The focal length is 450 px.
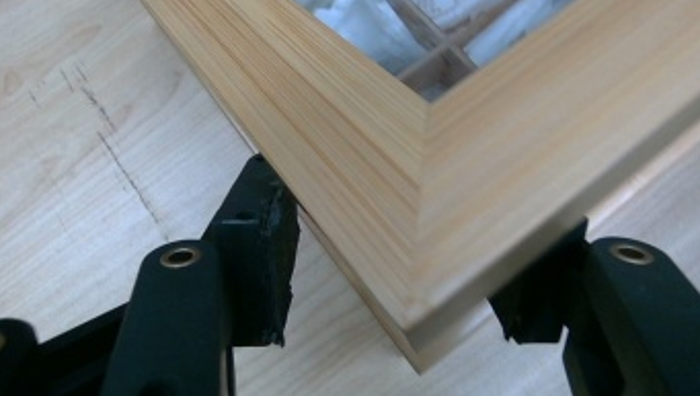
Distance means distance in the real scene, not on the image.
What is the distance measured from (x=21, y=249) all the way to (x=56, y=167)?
4.5cm

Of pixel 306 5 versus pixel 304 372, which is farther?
pixel 304 372

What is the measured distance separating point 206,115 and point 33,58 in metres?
0.113

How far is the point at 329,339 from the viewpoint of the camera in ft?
0.672

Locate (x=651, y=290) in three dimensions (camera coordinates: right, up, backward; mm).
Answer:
(45, -14, -65)

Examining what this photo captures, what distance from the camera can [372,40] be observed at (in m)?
0.168

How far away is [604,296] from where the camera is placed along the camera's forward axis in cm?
6.8

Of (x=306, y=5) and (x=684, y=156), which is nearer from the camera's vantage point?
(x=306, y=5)

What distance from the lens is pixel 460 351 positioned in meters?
0.200

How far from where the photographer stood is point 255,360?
20.4 cm

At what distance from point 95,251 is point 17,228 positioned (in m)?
0.045

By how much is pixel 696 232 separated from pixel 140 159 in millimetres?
278

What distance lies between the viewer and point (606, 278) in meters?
0.069

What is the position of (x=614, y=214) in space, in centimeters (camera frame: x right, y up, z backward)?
(12.7, -0.8, -21.3)

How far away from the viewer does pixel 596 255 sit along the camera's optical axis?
0.242ft

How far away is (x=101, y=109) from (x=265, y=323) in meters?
0.212

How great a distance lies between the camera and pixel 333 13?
170 millimetres

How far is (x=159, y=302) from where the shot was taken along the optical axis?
6.5 cm

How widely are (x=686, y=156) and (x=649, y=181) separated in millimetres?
23

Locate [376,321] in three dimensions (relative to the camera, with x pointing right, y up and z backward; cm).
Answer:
(1.2, -5.6, -20.5)

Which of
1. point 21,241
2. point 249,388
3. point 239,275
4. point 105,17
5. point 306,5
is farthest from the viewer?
point 105,17

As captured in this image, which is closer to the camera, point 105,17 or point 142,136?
point 142,136

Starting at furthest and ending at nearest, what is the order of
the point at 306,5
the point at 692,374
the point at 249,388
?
the point at 249,388
the point at 306,5
the point at 692,374
